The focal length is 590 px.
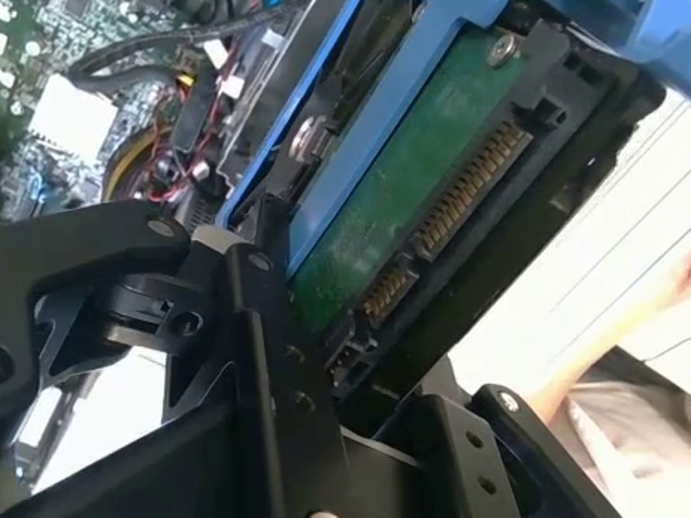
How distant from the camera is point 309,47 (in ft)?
0.788

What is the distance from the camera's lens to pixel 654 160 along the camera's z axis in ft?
1.422

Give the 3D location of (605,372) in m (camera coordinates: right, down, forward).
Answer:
(0.291, 0.128, 0.689)

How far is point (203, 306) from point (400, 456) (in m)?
0.043

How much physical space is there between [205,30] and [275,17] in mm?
30

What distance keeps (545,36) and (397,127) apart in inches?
1.40

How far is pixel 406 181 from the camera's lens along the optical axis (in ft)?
0.362

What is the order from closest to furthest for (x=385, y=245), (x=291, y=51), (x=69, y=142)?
(x=385, y=245)
(x=291, y=51)
(x=69, y=142)

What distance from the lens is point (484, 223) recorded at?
0.321 feet

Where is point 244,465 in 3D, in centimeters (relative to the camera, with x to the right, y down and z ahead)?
(-1.3, 2.6, 7.3)

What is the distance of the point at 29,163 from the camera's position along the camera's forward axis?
1.257 feet

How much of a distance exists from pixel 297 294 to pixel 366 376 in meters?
0.025

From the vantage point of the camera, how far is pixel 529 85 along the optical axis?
92 mm

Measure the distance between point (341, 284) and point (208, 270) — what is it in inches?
1.01

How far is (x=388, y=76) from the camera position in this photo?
13.0 centimetres

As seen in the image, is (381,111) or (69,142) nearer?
(381,111)

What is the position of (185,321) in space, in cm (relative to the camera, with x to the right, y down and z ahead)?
(-2.9, 1.2, 10.6)

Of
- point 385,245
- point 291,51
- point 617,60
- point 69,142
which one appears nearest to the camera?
point 617,60

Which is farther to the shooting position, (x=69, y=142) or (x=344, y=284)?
(x=69, y=142)

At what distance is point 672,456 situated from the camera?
2.237 ft

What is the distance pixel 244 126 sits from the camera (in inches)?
10.26

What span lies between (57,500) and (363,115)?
0.330 ft

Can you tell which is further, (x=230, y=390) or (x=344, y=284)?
(x=344, y=284)
